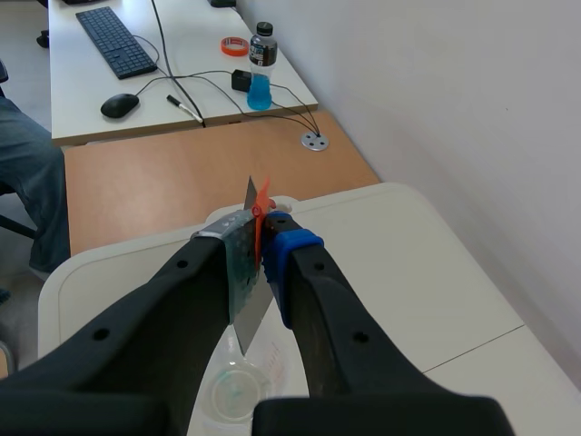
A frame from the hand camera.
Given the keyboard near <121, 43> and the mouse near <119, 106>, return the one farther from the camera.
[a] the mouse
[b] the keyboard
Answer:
[b]
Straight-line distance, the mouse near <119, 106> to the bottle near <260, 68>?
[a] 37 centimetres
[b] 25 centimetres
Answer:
[a]
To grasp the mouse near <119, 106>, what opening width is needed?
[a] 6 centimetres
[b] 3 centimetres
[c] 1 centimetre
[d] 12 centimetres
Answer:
[a]
